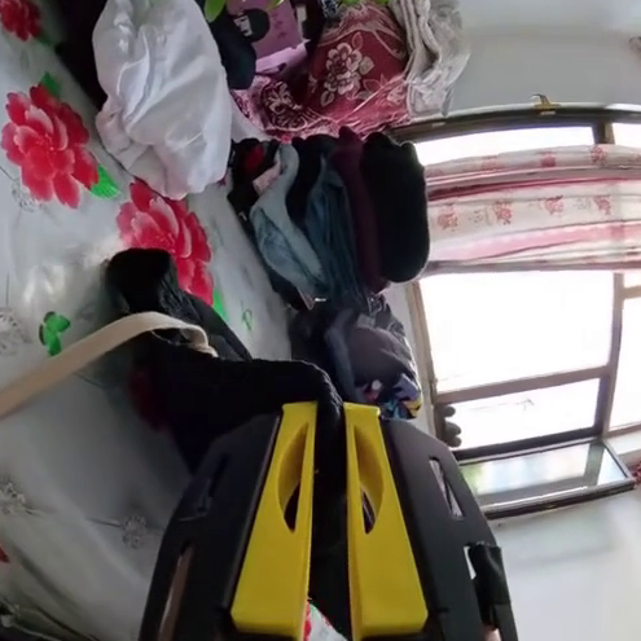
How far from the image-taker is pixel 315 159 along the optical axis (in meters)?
0.900

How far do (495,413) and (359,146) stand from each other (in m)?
2.875

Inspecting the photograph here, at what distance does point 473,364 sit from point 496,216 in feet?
4.145

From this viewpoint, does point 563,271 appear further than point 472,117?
Yes

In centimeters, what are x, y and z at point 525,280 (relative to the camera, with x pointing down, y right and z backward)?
(-35.3, 149.8, -246.4)

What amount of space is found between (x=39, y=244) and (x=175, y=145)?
21.6 cm

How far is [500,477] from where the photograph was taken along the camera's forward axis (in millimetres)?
2931

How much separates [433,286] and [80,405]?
2558 mm

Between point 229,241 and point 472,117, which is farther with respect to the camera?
point 472,117

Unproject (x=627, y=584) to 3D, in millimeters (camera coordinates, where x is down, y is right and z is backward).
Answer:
(1924, 2451, -1682)

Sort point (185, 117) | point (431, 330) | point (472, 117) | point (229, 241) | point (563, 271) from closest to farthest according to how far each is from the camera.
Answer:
point (185, 117), point (229, 241), point (472, 117), point (563, 271), point (431, 330)

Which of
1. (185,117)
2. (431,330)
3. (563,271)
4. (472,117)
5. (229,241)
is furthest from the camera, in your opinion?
(431,330)

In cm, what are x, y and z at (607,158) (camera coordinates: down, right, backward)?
(-118.7, 184.0, -187.2)

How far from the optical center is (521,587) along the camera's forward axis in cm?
201.3

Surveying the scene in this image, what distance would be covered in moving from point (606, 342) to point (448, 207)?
6.073 ft

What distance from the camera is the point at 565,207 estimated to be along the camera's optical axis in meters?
2.040

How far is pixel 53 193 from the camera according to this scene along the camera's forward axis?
323 millimetres

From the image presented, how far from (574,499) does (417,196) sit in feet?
10.129

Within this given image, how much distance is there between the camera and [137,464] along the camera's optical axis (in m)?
0.334

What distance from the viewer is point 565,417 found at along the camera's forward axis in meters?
2.855

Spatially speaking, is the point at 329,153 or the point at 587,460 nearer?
the point at 329,153

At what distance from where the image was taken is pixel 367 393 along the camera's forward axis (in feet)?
3.418

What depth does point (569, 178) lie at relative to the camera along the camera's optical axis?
6.383ft
